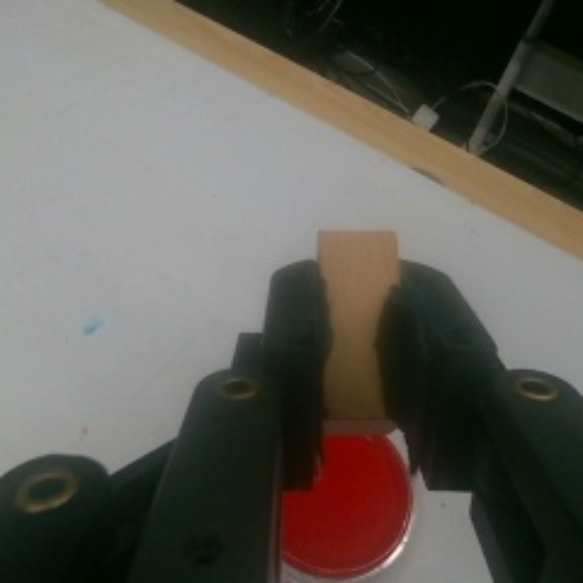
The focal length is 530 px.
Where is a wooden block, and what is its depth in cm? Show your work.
Location: (358, 304)
Edges: (358, 231), (358, 431)
Span in the image = 431 - 231 = 200 px
True span ≈ 3.8 cm
Distance from the camera = focal length * true span / span in the image = 530 * 3.8 / 200 = 10.1 cm
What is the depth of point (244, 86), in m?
0.464
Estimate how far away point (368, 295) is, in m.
0.098
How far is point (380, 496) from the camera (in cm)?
23.7
